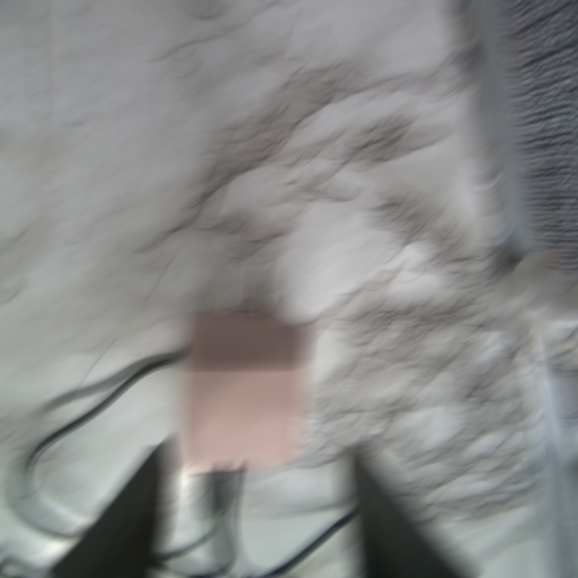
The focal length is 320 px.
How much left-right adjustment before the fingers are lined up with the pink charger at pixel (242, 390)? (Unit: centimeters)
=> left 0.7
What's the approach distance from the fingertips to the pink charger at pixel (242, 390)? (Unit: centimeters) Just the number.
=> 1.6
